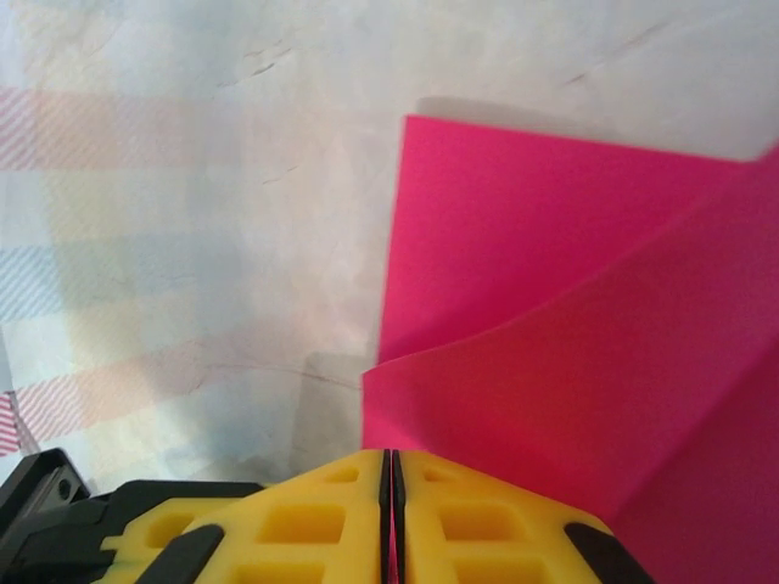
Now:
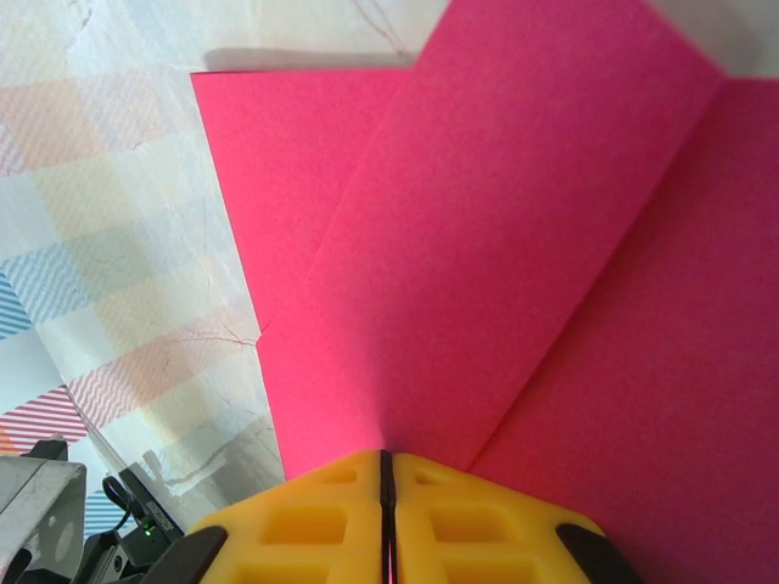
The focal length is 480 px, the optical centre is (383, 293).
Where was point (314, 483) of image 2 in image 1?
on the gripper
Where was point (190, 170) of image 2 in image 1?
[331, 214]
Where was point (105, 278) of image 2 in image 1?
[149, 289]
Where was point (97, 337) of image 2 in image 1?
[100, 346]
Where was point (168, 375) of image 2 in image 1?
[192, 396]
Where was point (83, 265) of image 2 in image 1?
[122, 273]
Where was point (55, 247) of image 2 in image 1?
[88, 249]
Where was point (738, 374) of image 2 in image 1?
out of view
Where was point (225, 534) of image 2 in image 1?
on the gripper
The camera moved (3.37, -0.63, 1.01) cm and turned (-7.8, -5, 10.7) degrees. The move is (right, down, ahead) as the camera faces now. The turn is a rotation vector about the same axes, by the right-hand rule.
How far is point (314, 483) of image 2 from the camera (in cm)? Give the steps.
Match in image 1: it moves with the camera, so can't triangulate
Depth by eye ≈ 7.5 cm
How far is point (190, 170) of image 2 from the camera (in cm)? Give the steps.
Match in image 1: (331, 214)
Lens distortion: small
Corrected for the turn = (331, 214) rotated by (7.8, 5, -10.7) degrees = (352, 154)
Parallax in x = 352 - 190 = 162 px
Pixels from centre = 352 - 383 = -31 px
Depth = (focal length * move right - pixels from centre * move ahead) / parallax = (480 * 3.37 - (-31) * 1.01) / 162 = (1617.6 - (-31.31)) / 162 = 1648.91 / 162 = 10.2 cm
